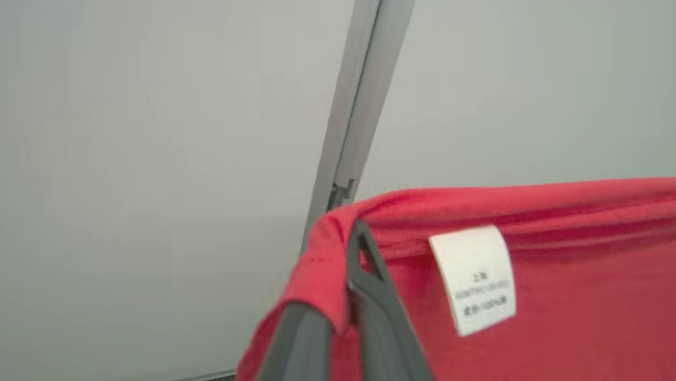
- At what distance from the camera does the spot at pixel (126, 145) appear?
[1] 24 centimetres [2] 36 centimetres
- 2
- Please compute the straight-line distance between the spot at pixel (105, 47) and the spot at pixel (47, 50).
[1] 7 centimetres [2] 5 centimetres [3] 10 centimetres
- 2
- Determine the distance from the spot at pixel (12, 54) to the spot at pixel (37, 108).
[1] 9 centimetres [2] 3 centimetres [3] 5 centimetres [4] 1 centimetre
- 3
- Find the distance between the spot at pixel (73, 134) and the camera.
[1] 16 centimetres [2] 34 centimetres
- 2
